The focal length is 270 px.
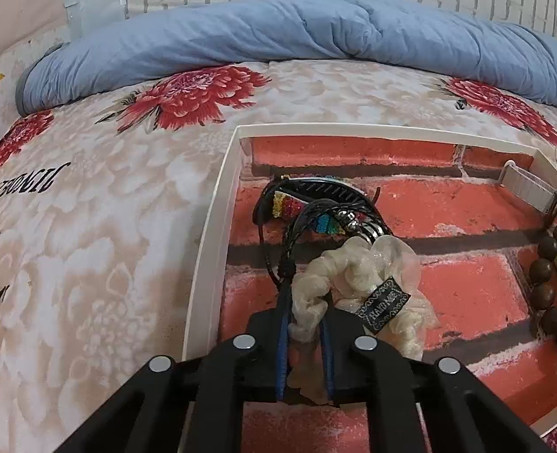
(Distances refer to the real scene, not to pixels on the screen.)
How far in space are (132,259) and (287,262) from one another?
0.362 ft

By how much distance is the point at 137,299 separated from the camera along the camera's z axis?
0.147m

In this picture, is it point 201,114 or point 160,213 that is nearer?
point 160,213

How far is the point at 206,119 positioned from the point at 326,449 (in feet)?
1.094

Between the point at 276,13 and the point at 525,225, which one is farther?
the point at 276,13

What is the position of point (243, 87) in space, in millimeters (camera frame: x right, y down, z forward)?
(-58, -214, 381)

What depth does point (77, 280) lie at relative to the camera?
0.518 feet

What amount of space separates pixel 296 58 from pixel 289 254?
483mm

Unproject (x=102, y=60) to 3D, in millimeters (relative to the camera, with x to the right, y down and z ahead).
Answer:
(-417, -375, 441)

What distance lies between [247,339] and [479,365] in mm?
128

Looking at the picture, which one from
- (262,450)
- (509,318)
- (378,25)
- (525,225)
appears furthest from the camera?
(378,25)

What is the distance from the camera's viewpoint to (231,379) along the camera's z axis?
0.201 feet

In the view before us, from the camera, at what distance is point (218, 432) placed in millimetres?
45

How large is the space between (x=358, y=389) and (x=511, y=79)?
0.712 meters

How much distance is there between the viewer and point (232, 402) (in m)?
0.054

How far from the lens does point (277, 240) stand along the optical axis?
6.78 inches

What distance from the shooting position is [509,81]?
38.6cm

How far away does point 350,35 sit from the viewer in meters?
0.417

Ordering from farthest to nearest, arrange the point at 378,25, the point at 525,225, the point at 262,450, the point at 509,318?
the point at 378,25 → the point at 525,225 → the point at 509,318 → the point at 262,450

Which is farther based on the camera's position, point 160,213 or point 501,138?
point 501,138

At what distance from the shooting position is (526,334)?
107 mm

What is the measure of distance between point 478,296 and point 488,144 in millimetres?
168

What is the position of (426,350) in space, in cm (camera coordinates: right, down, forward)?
(7.6, 6.5, 11.7)
